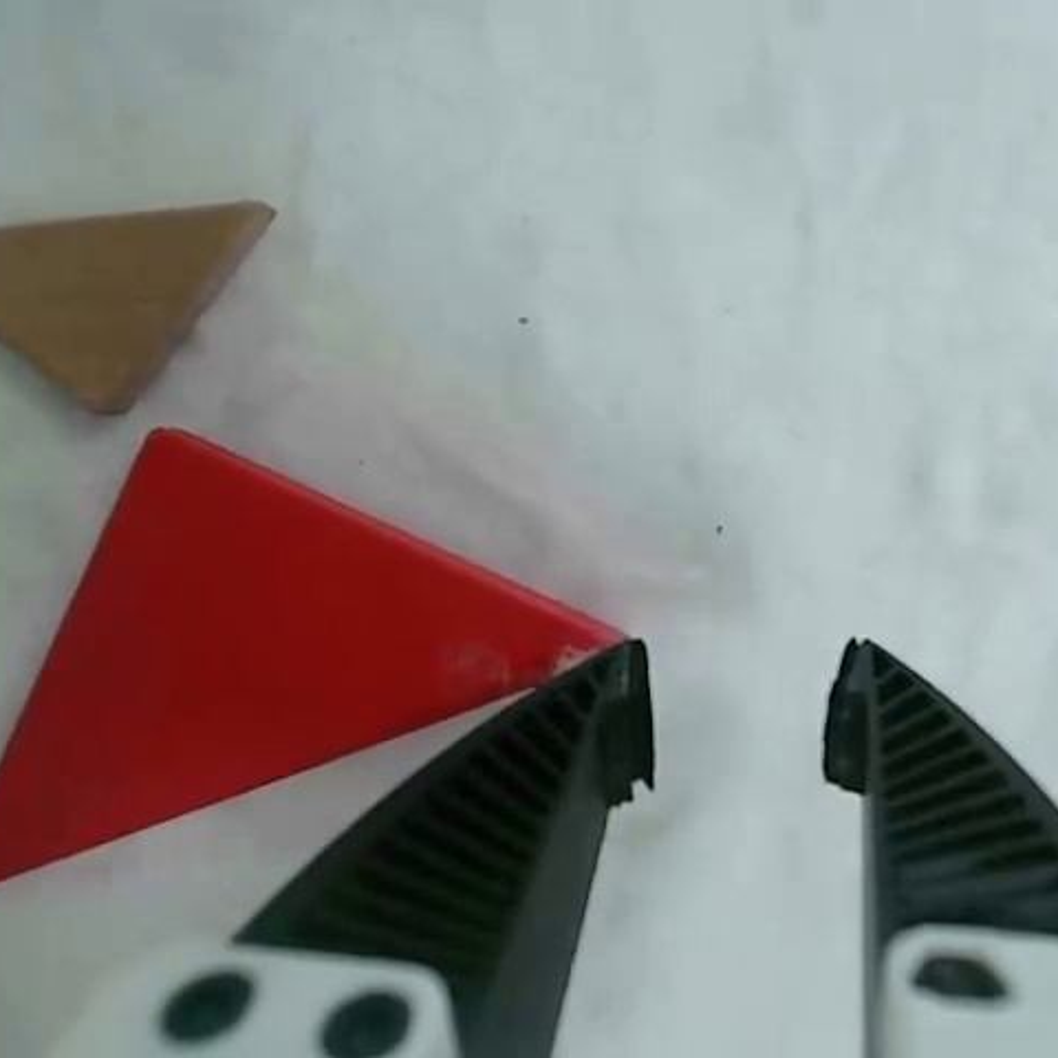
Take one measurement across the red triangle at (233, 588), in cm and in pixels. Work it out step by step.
True size: about 5.0 cm
Edges: (176, 431), (300, 770)
Size in the image = sqrt((300 - 176)^2 + (770 - 431)^2) = 361 px
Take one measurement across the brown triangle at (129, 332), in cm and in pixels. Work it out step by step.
True size: about 2.6 cm
Edges: (118, 214), (136, 398)
Size in the image = sqrt((136 - 118)^2 + (398 - 214)^2) = 185 px
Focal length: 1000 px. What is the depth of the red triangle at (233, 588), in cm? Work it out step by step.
Depth = focal length * true size / size in the image = 1000 * 5.0 / 361 = 13.9 cm
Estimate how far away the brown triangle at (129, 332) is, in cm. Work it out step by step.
Depth = focal length * true size / size in the image = 1000 * 2.6 / 185 = 14.1 cm
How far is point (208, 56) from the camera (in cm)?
14.1
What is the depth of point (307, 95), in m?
0.14
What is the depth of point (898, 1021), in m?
0.07
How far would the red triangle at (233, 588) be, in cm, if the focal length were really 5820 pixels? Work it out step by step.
Depth = focal length * true size / size in the image = 5820 * 5.0 / 361 = 80.6 cm
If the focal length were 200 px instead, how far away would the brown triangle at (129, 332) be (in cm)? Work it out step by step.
Depth = focal length * true size / size in the image = 200 * 2.6 / 185 = 2.8 cm
